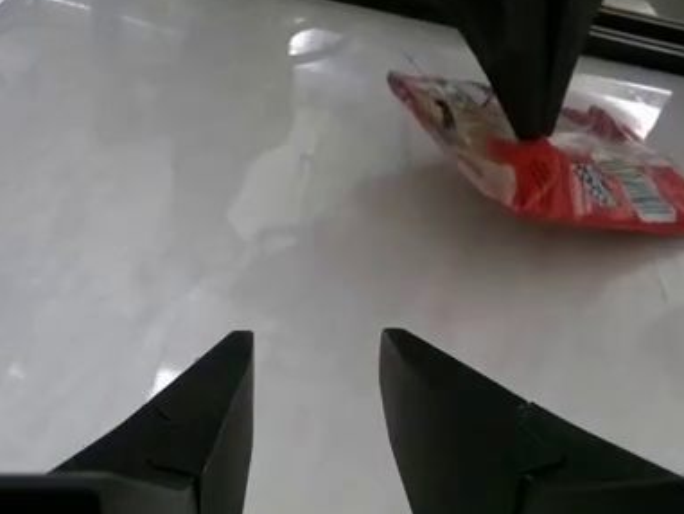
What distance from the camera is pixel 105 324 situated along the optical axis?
0.192 meters

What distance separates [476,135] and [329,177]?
0.070 metres

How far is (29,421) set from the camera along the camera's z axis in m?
0.163

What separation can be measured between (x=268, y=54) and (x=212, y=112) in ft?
0.244

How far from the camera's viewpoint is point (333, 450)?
7.19 inches

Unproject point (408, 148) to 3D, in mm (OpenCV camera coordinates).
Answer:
(33, -56, 310)

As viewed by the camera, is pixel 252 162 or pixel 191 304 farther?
pixel 252 162

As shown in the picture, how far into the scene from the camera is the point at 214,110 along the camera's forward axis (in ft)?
0.970

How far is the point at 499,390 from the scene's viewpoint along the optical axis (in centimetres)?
8.1

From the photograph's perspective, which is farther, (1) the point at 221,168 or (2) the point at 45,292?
(1) the point at 221,168

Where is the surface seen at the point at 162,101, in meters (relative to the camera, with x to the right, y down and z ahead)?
(-0.092, -0.080, 0.290)

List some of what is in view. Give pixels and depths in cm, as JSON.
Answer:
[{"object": "held bag", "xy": [580, 173], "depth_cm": 26.3}]

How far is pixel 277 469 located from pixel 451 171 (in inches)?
7.22

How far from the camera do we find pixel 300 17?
39.4cm

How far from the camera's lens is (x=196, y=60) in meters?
0.326

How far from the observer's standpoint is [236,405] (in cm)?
7.9

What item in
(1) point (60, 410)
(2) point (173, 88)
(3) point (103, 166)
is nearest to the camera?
(1) point (60, 410)

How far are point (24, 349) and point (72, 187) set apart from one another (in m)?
0.082
